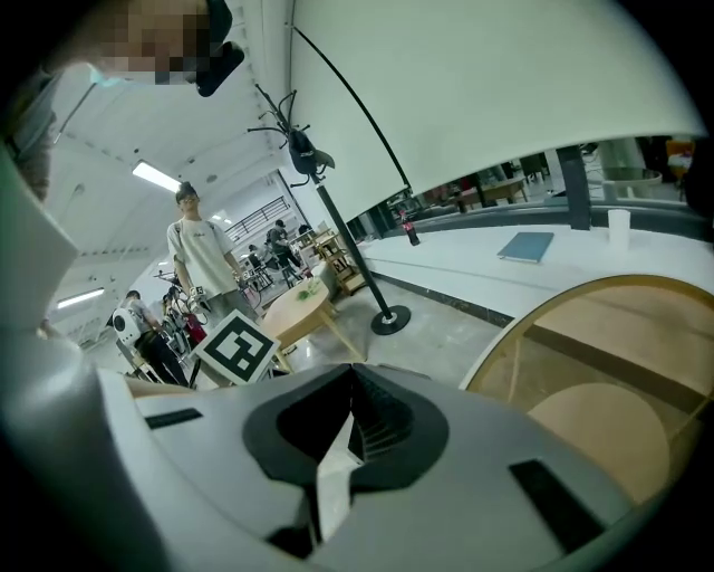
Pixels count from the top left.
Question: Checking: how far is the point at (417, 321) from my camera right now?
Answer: 1021 mm

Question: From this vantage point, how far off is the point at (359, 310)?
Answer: 1563 mm

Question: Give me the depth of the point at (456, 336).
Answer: 757 mm

